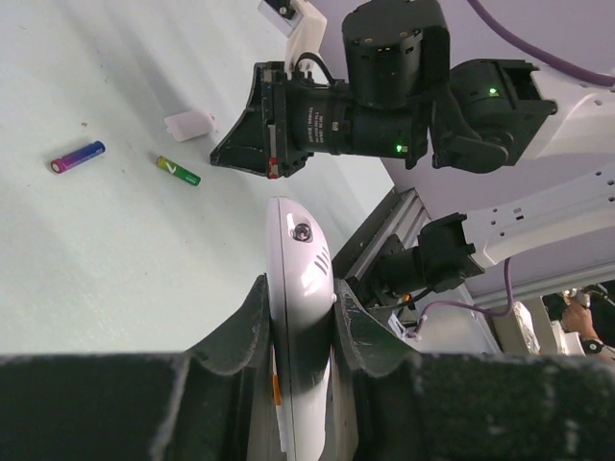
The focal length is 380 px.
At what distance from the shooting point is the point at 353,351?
8.1 centimetres

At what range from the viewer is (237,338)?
0.088 m

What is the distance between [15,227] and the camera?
0.245 m

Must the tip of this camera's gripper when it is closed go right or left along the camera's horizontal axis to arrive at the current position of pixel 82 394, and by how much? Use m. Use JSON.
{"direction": "left", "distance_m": 0.018}

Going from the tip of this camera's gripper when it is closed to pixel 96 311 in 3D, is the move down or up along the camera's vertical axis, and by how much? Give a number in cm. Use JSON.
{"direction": "down", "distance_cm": 3.8}

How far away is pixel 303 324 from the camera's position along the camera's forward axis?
0.335 ft

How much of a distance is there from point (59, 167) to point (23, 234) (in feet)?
0.183

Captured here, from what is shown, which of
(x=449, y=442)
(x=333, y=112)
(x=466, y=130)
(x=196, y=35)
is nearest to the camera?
(x=449, y=442)

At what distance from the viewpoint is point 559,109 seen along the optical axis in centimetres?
27.7

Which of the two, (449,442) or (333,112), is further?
(333,112)

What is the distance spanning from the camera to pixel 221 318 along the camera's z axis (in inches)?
13.42

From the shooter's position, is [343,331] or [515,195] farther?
[515,195]

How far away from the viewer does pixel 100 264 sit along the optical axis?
277 millimetres

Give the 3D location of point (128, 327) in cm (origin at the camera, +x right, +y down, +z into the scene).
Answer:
(-13.5, 7.0, 27.6)

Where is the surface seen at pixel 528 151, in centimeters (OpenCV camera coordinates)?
(17.8, -6.8, 30.6)

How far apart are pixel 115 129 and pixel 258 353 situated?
318mm

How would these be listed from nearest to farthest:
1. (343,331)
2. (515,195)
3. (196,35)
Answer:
(343,331), (196,35), (515,195)

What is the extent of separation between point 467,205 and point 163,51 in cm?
64.2

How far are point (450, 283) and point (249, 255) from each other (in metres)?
0.270

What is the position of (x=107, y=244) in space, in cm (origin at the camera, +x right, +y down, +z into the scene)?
(-15.6, 0.8, 28.6)

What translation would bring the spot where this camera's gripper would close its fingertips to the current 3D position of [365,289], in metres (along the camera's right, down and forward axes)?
(0.078, 0.060, 0.372)

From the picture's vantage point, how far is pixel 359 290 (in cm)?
51.2

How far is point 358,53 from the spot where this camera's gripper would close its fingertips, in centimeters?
17.0

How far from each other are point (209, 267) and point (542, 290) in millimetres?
713

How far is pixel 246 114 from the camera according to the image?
0.347 metres

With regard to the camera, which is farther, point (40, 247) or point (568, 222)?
point (568, 222)

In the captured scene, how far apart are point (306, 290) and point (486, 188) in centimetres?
75.9
